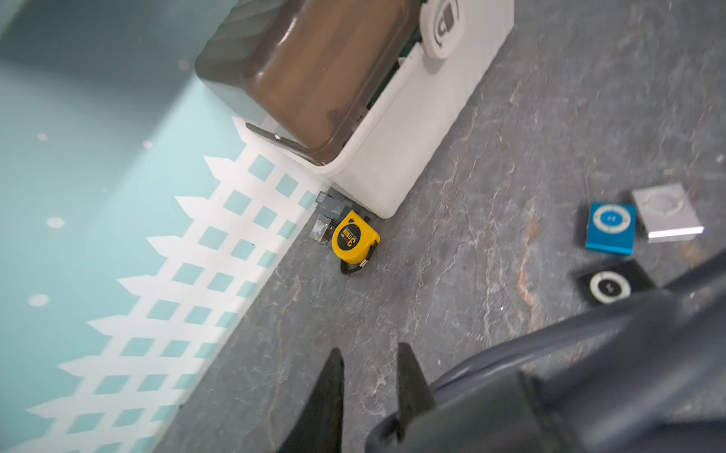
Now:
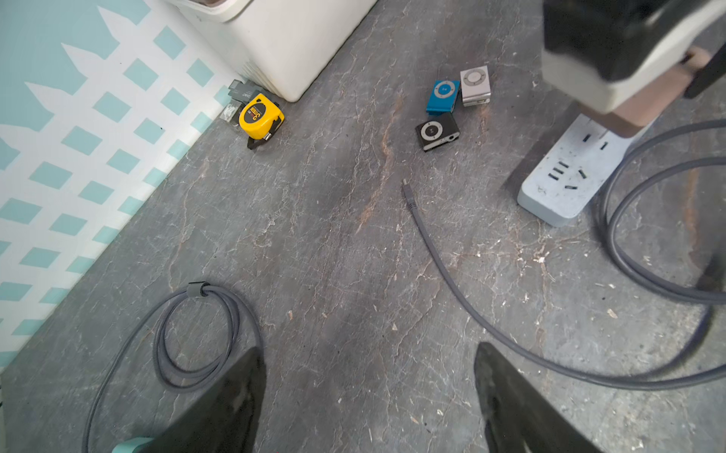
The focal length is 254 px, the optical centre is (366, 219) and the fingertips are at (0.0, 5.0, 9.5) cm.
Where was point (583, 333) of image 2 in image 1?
out of view
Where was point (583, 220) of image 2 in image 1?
out of view
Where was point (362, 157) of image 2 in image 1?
[493, 304]
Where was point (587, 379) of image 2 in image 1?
out of view
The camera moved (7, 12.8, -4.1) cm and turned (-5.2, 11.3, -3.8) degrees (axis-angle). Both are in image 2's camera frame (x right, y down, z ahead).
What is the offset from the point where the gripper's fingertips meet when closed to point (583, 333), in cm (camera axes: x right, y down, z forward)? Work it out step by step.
Same point in image 1: out of view, so can't triangulate
Depth ~ 18.9 cm
Right of the camera ~ 16.1 cm
Down from the camera ~ 8.0 cm
Offset = (right, down, depth) - fingertips = (16.1, 8.0, 18.9) - (0.0, 5.0, 9.5) = (16.1, 3.0, 9.4) cm
Would the fingertips close on that exact spot? no
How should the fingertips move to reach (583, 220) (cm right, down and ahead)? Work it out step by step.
Same point in image 1: out of view, so can't triangulate
Depth ~ 21.4 cm
Right of the camera = (x - centre x) * depth / focal length = (583 - 366) * 21.4 / 254 = 18.3 cm
Down from the camera = (y - centre y) * depth / focal length = (220 - 219) * 21.4 / 254 = 0.1 cm
Offset = (right, down, depth) - fingertips = (18.3, 0.1, 21.4) - (0.0, 5.0, 9.5) = (18.3, -4.9, 11.9) cm
Would the fingertips close on that exact spot? no
